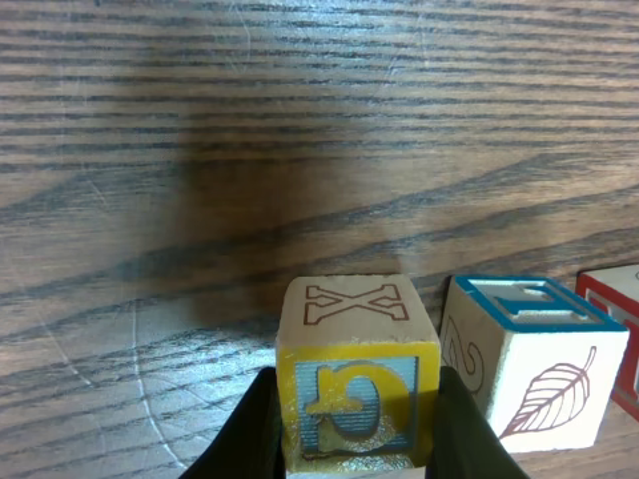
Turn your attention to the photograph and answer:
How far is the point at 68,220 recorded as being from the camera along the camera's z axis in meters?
0.095

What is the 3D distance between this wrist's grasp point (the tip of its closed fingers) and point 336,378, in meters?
0.020

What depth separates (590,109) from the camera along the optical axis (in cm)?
10.0

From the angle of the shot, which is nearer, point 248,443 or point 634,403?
point 248,443

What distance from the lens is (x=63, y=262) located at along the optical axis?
0.098 m

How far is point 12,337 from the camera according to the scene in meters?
0.102

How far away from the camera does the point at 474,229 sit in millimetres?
107

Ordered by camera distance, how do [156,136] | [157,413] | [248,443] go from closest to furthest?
[248,443] < [156,136] < [157,413]

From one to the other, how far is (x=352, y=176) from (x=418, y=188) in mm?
16

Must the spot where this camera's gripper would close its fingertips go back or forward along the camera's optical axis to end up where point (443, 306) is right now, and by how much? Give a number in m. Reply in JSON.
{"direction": "forward", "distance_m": 0.018}

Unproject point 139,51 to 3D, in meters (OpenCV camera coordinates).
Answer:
(-0.035, -0.037, 0.087)

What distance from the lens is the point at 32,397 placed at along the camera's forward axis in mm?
107

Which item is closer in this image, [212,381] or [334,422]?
[334,422]

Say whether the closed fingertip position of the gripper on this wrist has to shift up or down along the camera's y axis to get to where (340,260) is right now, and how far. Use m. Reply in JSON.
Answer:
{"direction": "up", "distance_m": 0.029}

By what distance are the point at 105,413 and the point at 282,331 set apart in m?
0.060

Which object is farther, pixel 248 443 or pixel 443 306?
pixel 443 306

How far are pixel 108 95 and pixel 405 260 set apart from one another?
7.4 cm

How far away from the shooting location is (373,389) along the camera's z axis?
7.8 cm

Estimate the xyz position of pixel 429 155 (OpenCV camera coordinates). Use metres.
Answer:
(0.026, -0.020, 0.100)

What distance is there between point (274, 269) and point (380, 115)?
43 millimetres

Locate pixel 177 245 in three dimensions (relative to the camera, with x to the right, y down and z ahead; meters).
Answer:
(-0.032, 0.001, 0.099)

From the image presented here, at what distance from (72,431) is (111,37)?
9.3 centimetres

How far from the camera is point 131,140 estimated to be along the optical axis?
9.2 centimetres

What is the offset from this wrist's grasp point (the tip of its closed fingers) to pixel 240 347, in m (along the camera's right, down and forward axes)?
(-0.026, -0.007, 0.014)

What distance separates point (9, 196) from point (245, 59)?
5.6 cm

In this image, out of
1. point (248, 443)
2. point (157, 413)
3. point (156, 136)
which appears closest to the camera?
point (248, 443)

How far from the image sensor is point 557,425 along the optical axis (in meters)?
0.090
